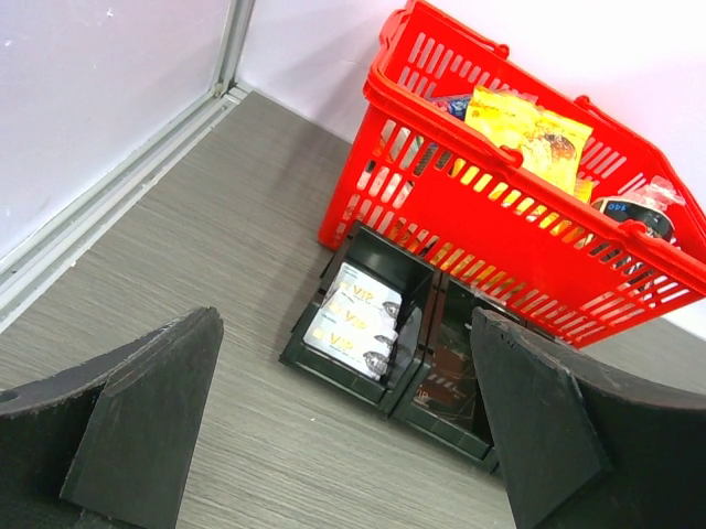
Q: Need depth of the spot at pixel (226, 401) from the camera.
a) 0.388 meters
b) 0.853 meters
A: a
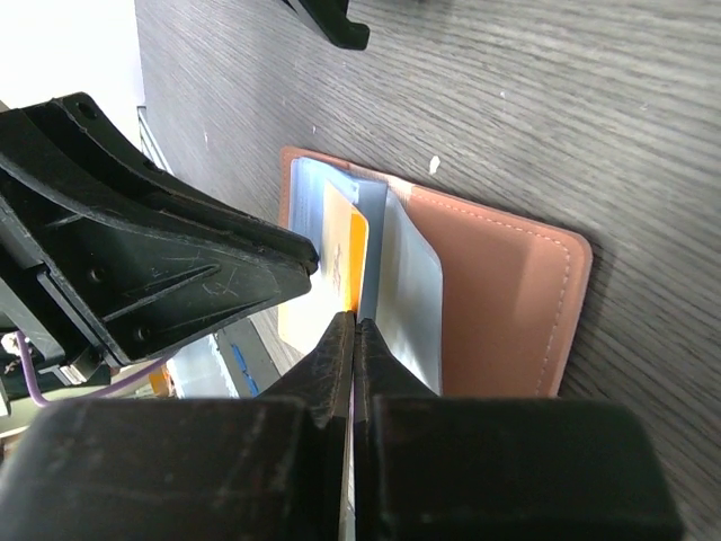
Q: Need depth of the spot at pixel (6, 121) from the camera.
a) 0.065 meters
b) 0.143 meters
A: b
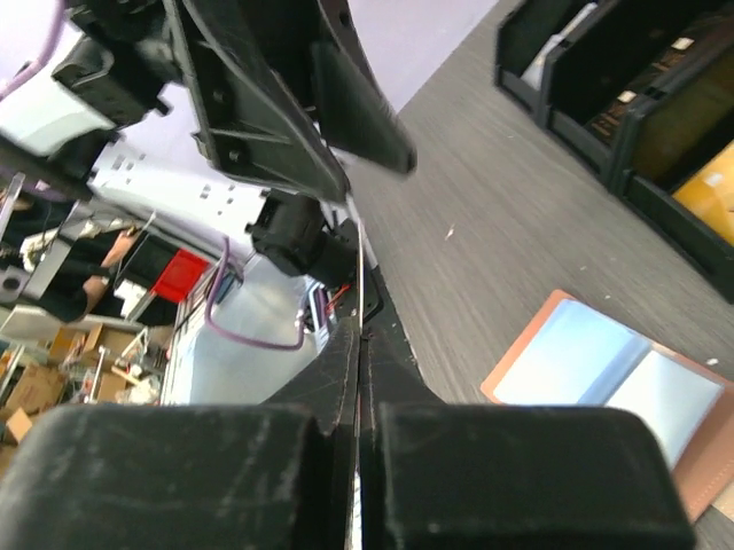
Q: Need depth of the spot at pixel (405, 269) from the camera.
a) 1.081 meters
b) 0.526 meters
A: b
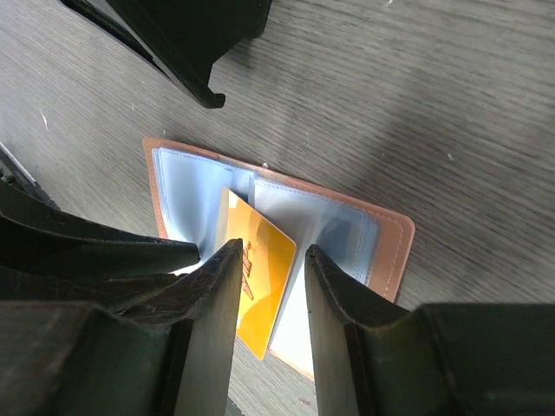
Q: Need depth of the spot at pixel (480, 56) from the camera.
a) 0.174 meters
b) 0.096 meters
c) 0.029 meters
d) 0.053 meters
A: b
